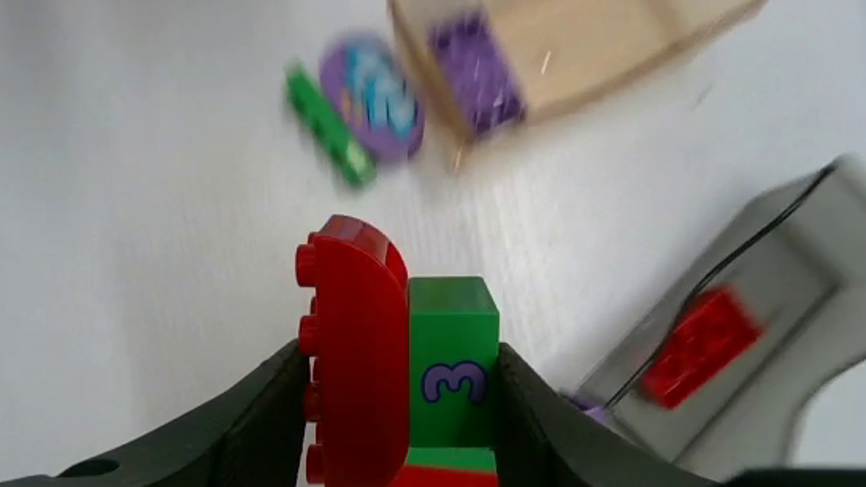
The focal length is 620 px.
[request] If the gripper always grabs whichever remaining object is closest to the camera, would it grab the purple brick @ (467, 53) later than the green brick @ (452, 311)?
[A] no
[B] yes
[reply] B
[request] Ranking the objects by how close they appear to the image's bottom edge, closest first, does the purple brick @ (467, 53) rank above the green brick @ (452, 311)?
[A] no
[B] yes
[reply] A
